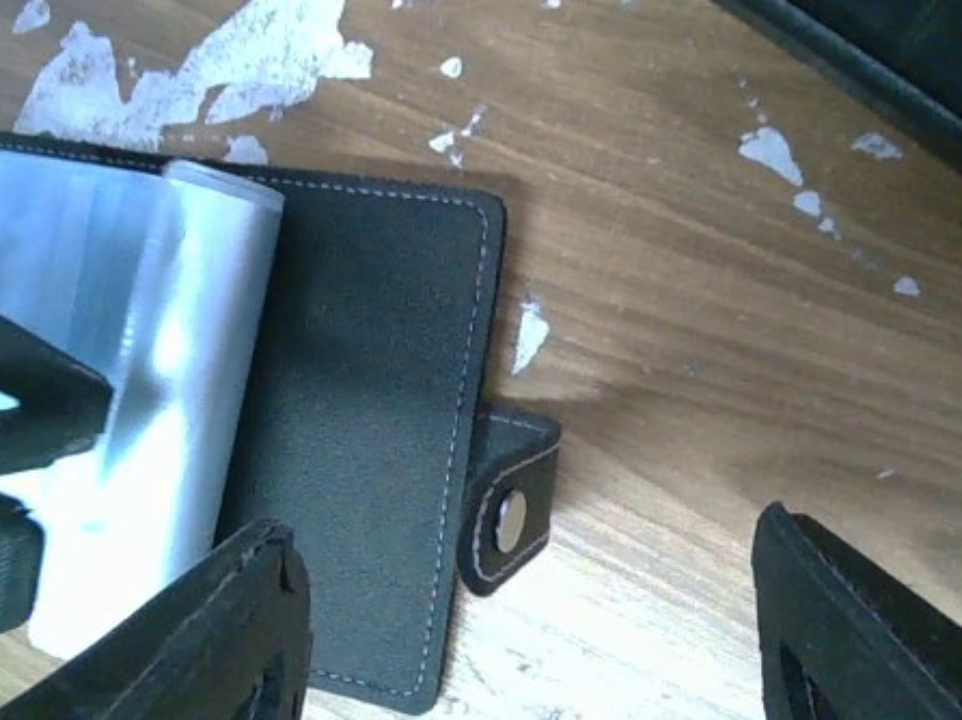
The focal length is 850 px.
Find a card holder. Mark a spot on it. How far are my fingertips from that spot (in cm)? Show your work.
Where the fingertips would meet: pixel (531, 567), depth ≈ 9.6 cm
Card holder: pixel (374, 447), depth ≈ 17.2 cm
Forward = object depth - fingertip depth = 17.2 - 9.6 = 7.6 cm
Right of the fingertips ≈ -3.2 cm
Down from the fingertips ≈ 0.2 cm
Distance = √(forward² + right² + down²) = √(7.6² + (-3.2)² + 0.2²) = 8.2 cm
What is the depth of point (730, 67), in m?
0.16
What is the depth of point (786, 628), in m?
0.09
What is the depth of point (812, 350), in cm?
15.8
